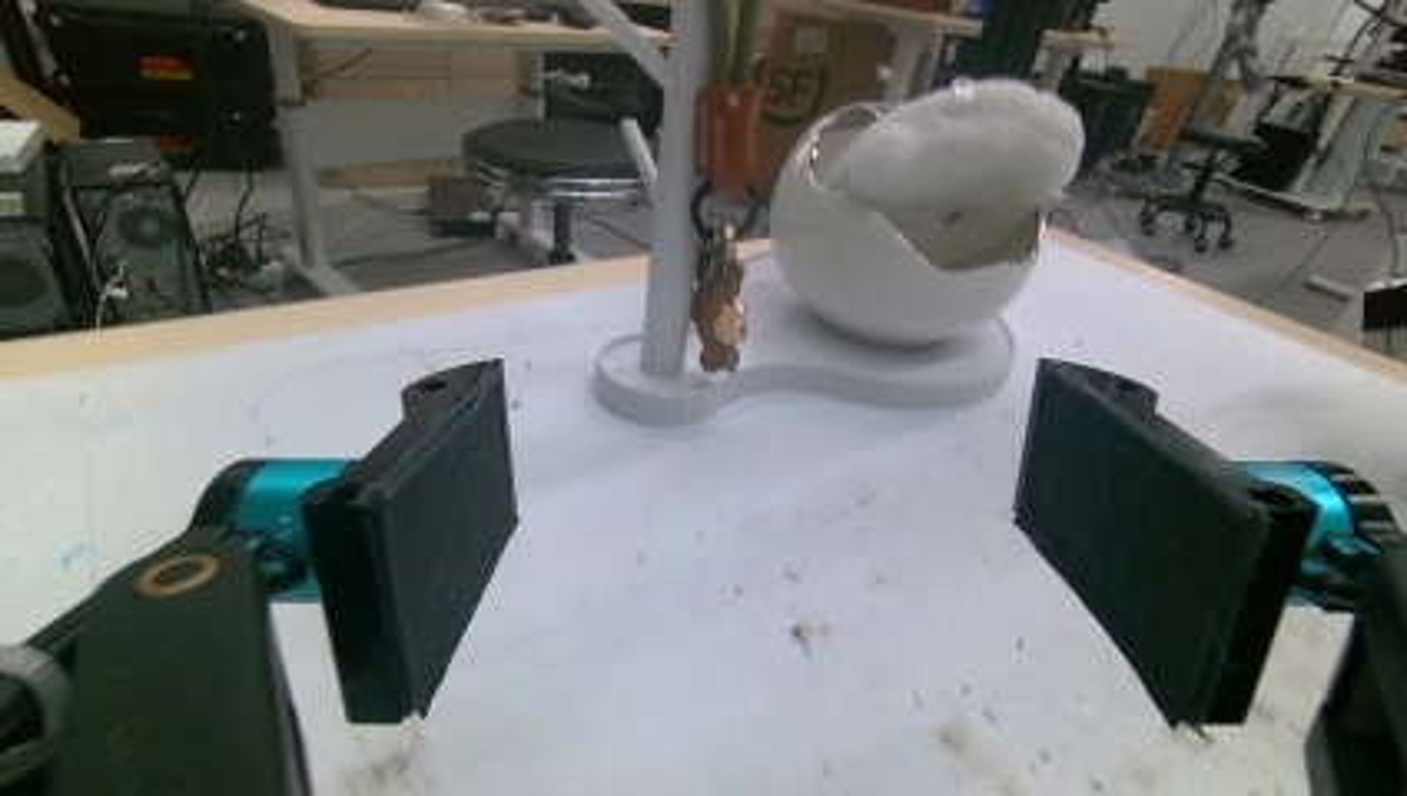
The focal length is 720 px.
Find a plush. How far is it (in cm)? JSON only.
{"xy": [960, 164], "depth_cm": 30.3}
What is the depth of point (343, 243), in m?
1.894
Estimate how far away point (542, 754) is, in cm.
18.0
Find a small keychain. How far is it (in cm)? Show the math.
Position in the image: (721, 313)
Edges: (718, 223), (718, 369)
Apparent size = 369 - 223 = 146 px
Real size ≈ 6.3 cm
Distance from the camera = focal length × real size / apparent size = 720 × 6.3 / 146 = 31.1 cm
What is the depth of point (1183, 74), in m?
3.424
